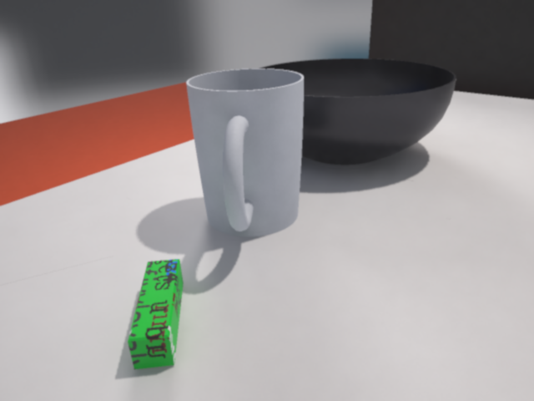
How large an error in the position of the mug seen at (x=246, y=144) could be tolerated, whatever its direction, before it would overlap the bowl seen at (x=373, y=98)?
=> 2.4 centimeters.
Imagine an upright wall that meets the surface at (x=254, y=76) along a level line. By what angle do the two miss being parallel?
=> 1 deg.
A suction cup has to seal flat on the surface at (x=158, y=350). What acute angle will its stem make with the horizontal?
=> 0 deg.
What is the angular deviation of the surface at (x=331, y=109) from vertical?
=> 3 deg.
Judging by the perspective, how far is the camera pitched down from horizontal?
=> 26 deg.
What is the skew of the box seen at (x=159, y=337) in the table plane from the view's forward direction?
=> 5 deg.
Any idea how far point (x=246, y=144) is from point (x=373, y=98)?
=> 11.2 centimeters.
